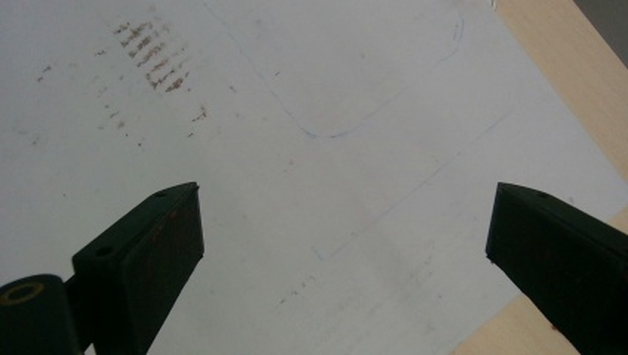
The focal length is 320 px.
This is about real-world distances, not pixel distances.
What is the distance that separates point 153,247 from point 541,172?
0.315m

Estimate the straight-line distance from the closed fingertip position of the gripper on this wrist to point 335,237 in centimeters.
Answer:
15.9

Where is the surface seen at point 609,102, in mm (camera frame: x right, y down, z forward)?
(275, -69, 298)

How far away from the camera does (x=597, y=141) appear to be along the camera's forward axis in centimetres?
29.3

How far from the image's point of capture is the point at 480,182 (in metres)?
0.275

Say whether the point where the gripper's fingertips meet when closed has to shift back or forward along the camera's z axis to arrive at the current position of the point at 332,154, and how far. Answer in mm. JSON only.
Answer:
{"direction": "forward", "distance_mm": 158}

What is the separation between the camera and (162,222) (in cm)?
7.3

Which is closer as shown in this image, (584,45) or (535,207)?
(535,207)

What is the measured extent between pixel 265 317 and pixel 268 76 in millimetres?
199

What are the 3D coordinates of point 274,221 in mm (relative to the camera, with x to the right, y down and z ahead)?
(-32, 36, 264)

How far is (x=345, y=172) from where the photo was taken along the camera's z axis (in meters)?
0.270

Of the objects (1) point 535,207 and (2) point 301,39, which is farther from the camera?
(2) point 301,39

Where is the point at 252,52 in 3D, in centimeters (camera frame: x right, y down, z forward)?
(-5.2, -10.6, 27.2)

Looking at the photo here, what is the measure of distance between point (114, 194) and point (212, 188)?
79 mm

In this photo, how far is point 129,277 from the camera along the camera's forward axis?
6.0cm

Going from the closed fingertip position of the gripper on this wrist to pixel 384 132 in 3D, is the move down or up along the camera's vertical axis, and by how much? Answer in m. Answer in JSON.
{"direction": "up", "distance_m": 0.045}

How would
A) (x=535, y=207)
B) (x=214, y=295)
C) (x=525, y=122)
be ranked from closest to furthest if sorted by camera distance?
(x=535, y=207) → (x=214, y=295) → (x=525, y=122)

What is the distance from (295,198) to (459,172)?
14.2 centimetres

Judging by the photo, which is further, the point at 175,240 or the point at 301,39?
the point at 301,39

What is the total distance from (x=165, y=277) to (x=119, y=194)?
0.727 feet

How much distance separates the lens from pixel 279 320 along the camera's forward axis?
0.258 meters

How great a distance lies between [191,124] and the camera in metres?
0.266

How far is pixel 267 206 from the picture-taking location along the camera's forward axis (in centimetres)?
26.4

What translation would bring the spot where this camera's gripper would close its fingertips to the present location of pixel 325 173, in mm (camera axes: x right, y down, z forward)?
(1, -9, 156)

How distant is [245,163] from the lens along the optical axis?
266mm

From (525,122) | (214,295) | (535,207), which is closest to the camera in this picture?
(535,207)

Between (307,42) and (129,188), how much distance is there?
0.191m
